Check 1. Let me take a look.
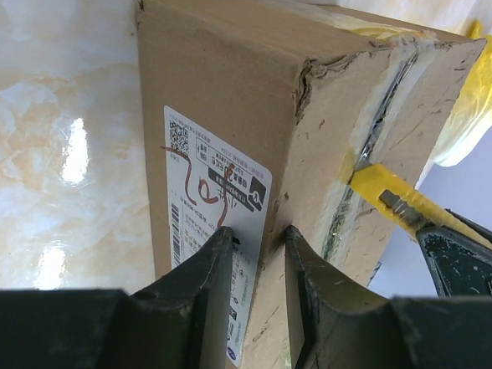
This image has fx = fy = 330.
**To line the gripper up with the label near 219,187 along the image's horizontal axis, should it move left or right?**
left

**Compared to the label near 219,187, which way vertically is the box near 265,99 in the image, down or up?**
up

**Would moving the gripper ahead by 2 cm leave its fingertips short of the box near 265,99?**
no

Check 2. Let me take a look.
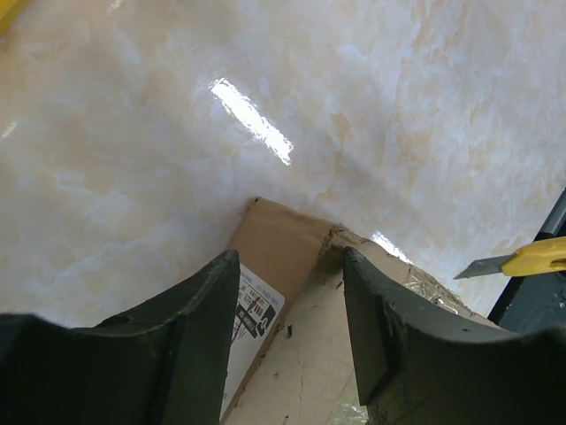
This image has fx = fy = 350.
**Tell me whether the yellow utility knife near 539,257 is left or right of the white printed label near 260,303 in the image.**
right

